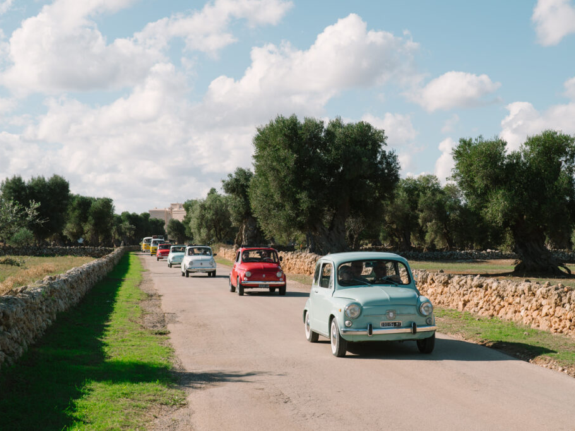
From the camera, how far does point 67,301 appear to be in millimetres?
15158

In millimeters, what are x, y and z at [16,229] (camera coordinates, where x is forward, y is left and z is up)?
(14802, 7220, -370)

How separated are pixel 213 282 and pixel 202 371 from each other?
19.5 m

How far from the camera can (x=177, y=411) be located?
21.0 ft

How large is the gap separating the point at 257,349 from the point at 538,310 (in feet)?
22.1

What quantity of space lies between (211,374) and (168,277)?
24.0 metres

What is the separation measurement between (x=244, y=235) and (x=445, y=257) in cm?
2353

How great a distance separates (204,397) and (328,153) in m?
30.4

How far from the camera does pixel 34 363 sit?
341 inches

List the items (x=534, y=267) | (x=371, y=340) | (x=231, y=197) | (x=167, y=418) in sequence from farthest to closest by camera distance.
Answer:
(x=231, y=197)
(x=534, y=267)
(x=371, y=340)
(x=167, y=418)

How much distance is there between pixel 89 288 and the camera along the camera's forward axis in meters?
22.0

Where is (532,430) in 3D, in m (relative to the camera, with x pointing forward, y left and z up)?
(5.45, -2.41, -2.12)

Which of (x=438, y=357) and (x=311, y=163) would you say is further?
(x=311, y=163)

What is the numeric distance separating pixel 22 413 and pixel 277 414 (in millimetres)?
2856

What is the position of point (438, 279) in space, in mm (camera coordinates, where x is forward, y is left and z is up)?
(18111, -4933, -2084)

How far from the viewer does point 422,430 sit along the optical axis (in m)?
5.51

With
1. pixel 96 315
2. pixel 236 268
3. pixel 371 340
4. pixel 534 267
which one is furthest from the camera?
pixel 534 267

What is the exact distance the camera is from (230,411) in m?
6.35

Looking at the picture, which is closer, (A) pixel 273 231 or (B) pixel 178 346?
(B) pixel 178 346

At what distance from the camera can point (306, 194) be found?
114 feet

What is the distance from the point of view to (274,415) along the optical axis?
616 cm

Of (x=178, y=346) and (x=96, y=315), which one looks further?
(x=96, y=315)

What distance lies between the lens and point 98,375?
8.04 m
